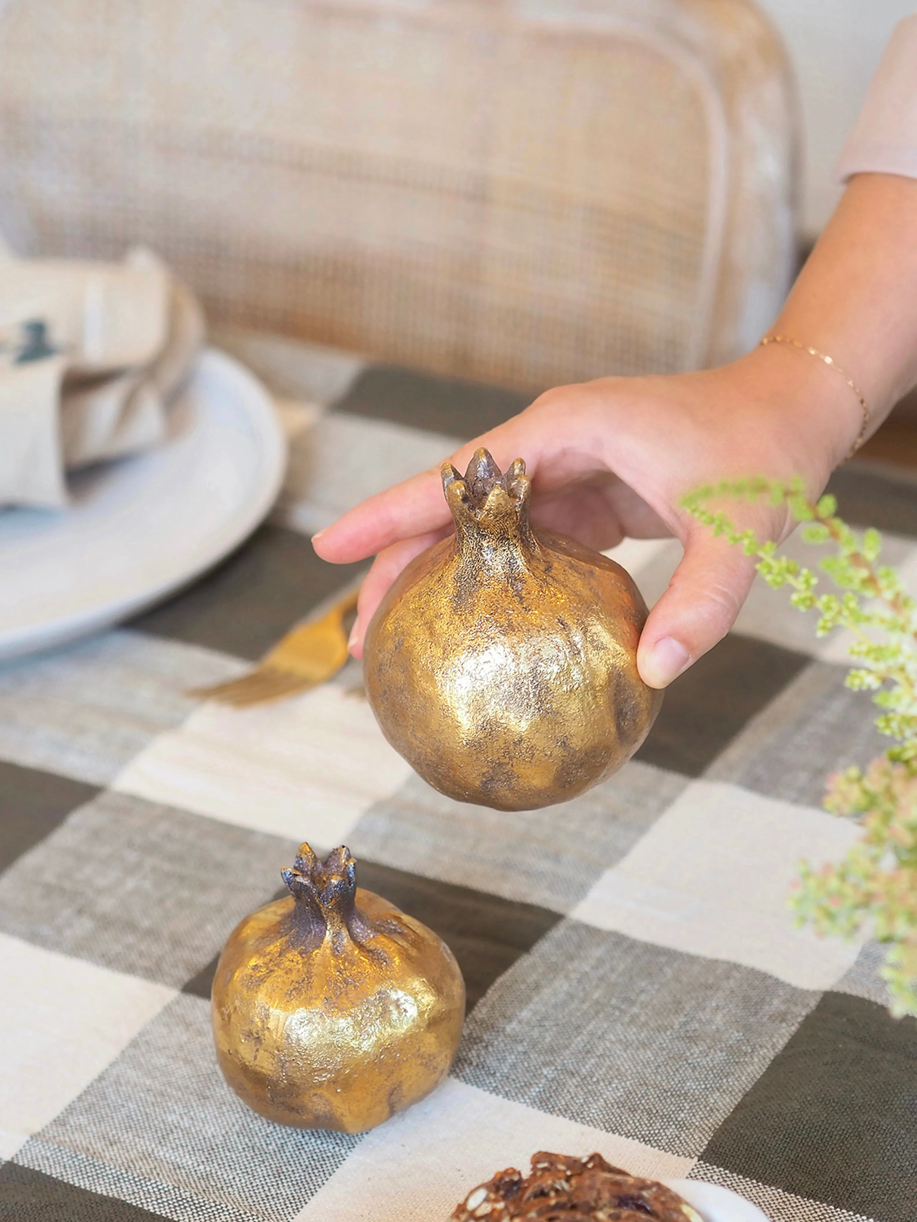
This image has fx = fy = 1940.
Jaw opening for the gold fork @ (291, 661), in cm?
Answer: 2.1 cm, roughly.
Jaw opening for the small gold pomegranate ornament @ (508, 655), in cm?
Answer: 7.5 cm, roughly.
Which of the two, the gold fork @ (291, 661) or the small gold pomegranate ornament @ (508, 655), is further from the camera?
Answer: The gold fork, I'd say.
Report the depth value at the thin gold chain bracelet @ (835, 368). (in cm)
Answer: About 64.4 cm from the camera.
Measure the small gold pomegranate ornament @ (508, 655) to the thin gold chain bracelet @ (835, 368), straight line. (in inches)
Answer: Roughly 7.9 in in a straight line.
